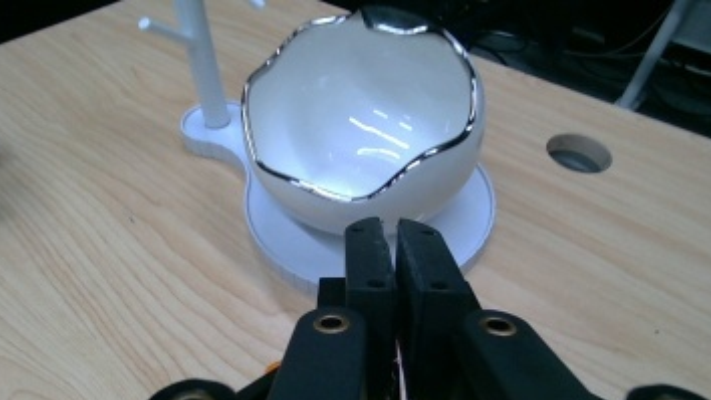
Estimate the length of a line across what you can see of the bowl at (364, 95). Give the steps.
Actual span: about 13.0 cm
Edge pixels: (244, 119), (483, 119)
Span in the image = 483 - 244 = 239 px
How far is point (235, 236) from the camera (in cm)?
29.1
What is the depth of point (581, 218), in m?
0.299
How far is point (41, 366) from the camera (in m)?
0.233
